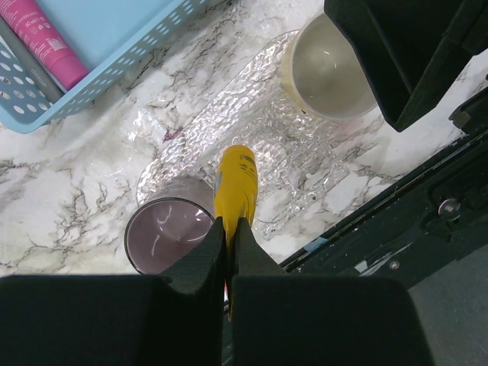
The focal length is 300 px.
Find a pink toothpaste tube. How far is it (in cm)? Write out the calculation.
Pixel: (26, 18)
Edge pixels: (30, 49), (54, 28)
Size in the image = √((54 − 30)² + (49 − 28)²) = 32 px
Real size ≈ 3.0 cm
Depth = focal length × real size / size in the image = 300 × 3.0 / 32 = 28.1 cm
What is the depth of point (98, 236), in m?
0.363
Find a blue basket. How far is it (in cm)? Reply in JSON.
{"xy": [110, 33], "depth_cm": 29.7}
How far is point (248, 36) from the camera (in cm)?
30.6
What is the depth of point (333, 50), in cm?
29.7
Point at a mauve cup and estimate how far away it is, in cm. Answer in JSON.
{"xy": [171, 224], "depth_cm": 35.0}
